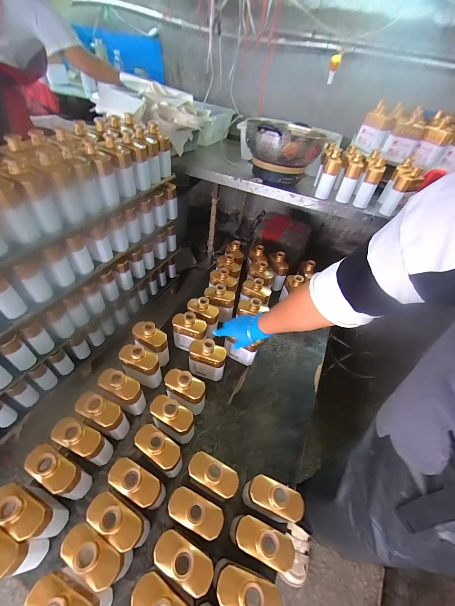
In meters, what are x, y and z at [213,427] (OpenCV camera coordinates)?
(-0.041, 0.371, 0.737)

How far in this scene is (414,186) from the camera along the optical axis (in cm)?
93.1

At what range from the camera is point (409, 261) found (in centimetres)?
22.0

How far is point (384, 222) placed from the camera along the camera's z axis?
3.224ft

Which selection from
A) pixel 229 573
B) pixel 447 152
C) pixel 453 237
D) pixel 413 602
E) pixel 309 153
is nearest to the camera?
pixel 453 237

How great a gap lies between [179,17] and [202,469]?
79.75 inches

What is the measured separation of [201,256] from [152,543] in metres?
1.396

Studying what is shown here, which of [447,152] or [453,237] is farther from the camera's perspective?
[447,152]

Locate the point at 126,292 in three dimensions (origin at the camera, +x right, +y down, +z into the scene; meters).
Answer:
(-0.435, -0.047, 1.075)

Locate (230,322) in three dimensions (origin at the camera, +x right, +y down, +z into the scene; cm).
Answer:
(0.7, 5.0, 63.7)

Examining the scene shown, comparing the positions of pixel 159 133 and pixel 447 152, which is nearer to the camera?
pixel 159 133

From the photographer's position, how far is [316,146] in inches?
37.96

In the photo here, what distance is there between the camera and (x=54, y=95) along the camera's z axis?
1.411 meters

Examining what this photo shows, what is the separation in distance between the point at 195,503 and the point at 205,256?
1369 millimetres

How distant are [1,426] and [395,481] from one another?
1106 mm

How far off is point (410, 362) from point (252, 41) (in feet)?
5.879

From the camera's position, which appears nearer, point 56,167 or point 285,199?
point 56,167

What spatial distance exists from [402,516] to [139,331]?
0.728 m

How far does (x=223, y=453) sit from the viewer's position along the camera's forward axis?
0.693 m

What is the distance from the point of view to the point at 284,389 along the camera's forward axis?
844mm

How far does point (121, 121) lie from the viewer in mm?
929

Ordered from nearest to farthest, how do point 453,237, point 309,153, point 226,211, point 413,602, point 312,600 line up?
1. point 453,237
2. point 413,602
3. point 312,600
4. point 309,153
5. point 226,211

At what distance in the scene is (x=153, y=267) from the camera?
1.180 meters
